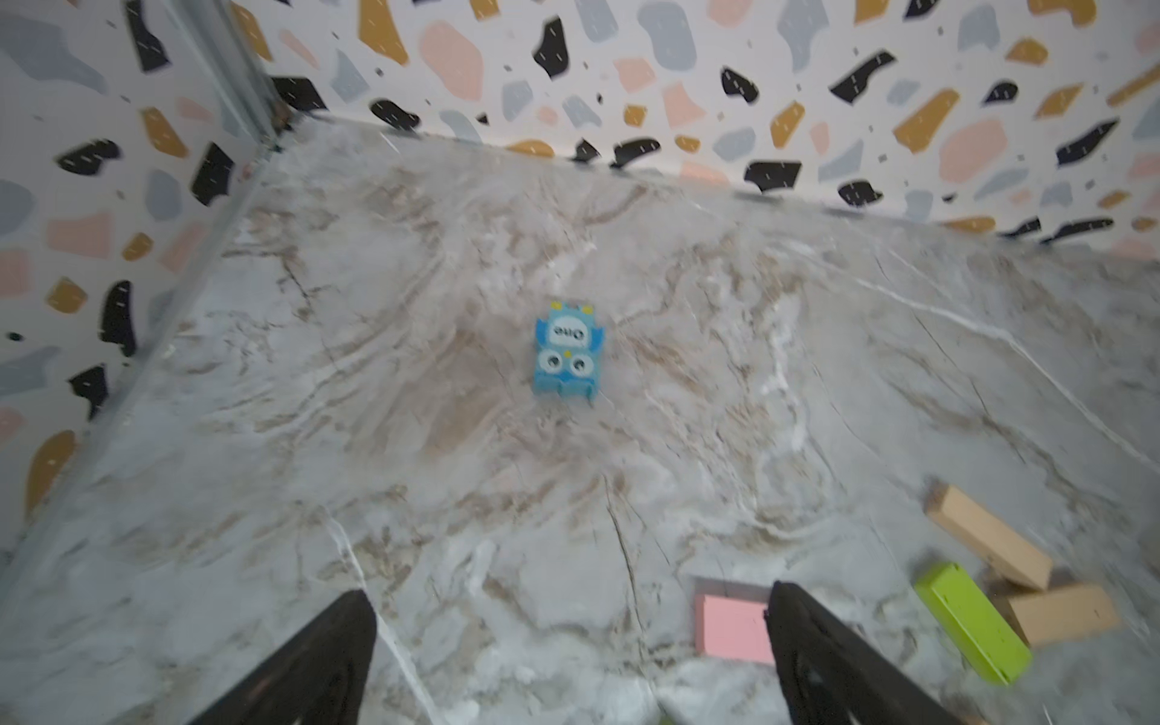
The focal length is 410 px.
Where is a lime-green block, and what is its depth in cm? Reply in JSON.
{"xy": [997, 653], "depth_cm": 25.7}
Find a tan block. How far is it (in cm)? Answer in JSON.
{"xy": [973, 524], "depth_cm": 28.9}
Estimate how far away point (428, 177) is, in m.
0.39
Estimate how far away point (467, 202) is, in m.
0.38
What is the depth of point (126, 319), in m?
0.33
